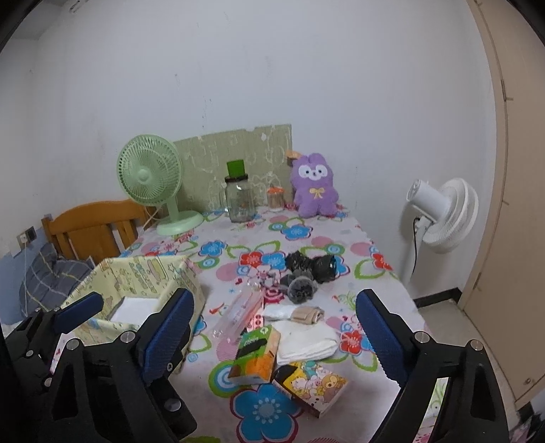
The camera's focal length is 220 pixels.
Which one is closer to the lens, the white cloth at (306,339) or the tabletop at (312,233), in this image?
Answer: The white cloth
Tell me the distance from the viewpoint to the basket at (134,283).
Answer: 33.6 centimeters
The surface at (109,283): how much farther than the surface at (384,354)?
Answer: 24.7 centimeters
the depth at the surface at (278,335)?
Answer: 23.9 centimeters
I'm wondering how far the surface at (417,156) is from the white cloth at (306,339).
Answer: 82.8 centimeters
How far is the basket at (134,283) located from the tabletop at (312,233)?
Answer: 42.9 centimeters
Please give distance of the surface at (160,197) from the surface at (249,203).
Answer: 27.4 centimeters
